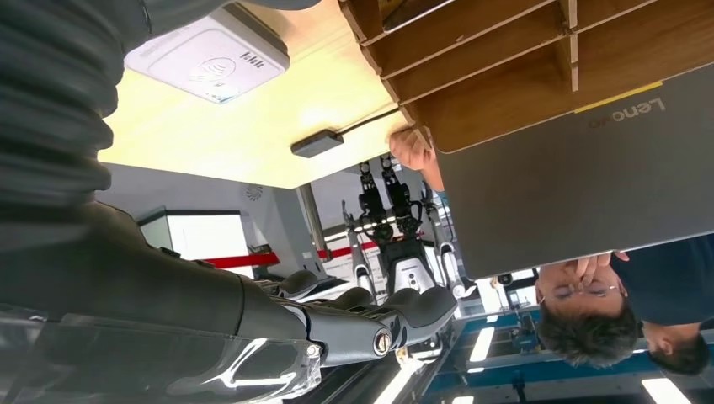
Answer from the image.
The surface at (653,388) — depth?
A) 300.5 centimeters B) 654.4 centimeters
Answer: A
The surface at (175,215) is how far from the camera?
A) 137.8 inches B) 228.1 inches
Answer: A
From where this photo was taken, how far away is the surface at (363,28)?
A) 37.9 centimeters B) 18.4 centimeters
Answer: B
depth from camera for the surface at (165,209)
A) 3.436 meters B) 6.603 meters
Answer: A
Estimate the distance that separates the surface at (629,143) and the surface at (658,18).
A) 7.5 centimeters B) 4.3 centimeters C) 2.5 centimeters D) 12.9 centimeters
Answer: D
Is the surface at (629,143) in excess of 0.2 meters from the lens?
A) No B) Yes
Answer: B
